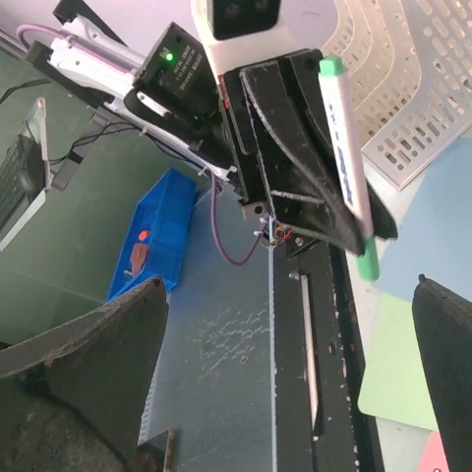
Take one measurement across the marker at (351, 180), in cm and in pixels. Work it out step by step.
Real span: about 11.6 cm
Edge pixels: (329, 57), (369, 279)
Span in the image = sqrt((369 - 329)^2 + (279 - 57)^2) = 226 px
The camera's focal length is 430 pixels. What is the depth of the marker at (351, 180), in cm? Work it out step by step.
Distance = focal length * real span / span in the image = 430 * 11.6 / 226 = 22.1 cm
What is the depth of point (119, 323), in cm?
10.4
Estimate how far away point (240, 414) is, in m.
0.596
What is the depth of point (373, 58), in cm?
65.8
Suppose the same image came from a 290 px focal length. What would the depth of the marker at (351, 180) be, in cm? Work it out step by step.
Distance = focal length * real span / span in the image = 290 * 11.6 / 226 = 14.9 cm
